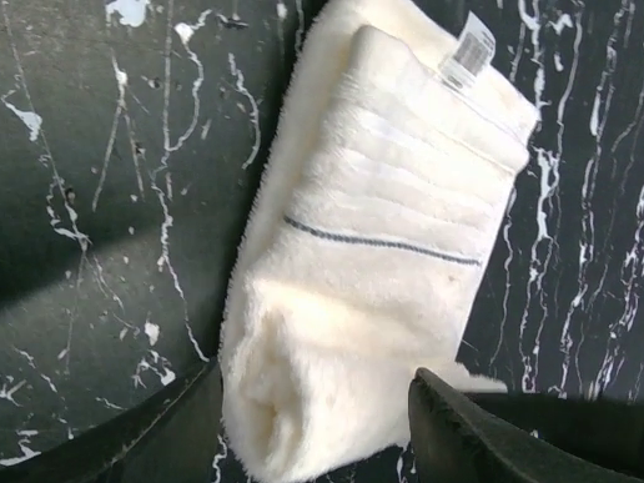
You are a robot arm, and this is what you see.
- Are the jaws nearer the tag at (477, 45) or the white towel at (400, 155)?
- The white towel.
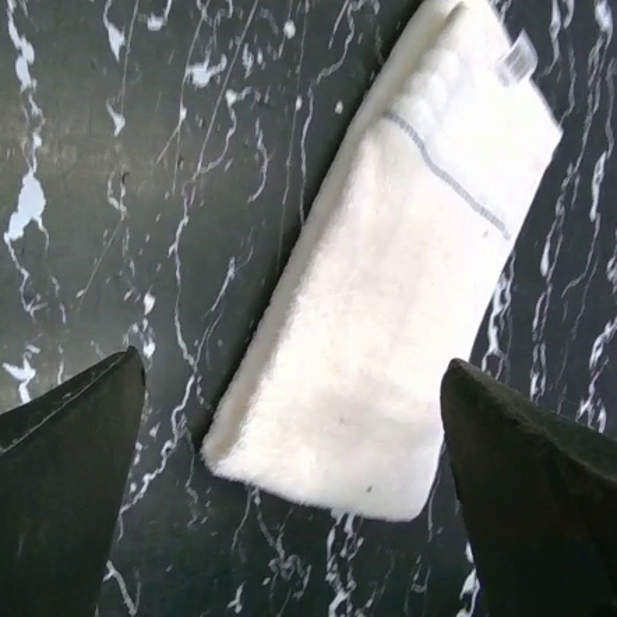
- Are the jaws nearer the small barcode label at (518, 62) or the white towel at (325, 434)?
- The white towel.
